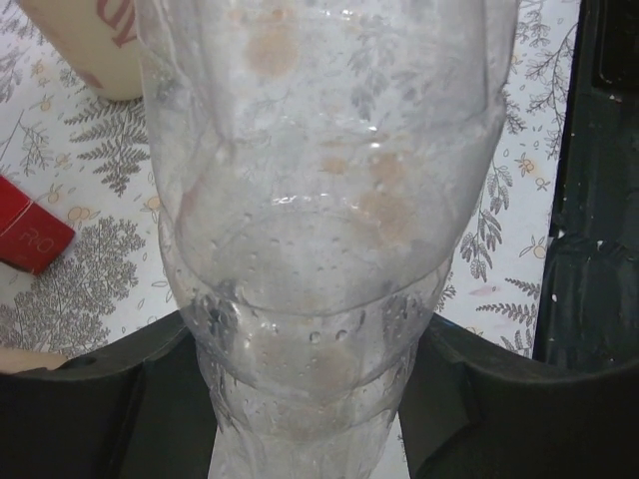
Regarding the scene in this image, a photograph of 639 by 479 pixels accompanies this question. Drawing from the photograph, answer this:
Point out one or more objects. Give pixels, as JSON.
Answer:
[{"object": "clear bottle", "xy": [319, 200]}]

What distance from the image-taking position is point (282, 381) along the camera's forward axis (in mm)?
88

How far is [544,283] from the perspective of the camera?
0.252m

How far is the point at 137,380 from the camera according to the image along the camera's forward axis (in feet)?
0.237

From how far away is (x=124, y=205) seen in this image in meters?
0.285

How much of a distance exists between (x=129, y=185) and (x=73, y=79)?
0.400 ft

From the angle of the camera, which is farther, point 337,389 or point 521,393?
point 337,389

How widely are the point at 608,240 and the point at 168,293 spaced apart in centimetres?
29.5

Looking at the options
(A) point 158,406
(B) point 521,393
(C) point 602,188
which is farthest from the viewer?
(C) point 602,188

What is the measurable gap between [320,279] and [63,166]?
301mm

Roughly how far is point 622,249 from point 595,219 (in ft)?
0.083

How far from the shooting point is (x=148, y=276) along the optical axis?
10.48 inches

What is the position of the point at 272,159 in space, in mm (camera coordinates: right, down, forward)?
(-8, -17, 78)

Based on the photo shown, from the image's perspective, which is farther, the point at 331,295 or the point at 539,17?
the point at 539,17

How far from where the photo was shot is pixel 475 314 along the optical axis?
24.4 centimetres

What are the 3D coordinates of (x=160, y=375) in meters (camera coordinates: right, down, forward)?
(-0.031, 0.027, 0.080)

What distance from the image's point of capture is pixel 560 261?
0.254 meters

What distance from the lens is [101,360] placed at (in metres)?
0.075
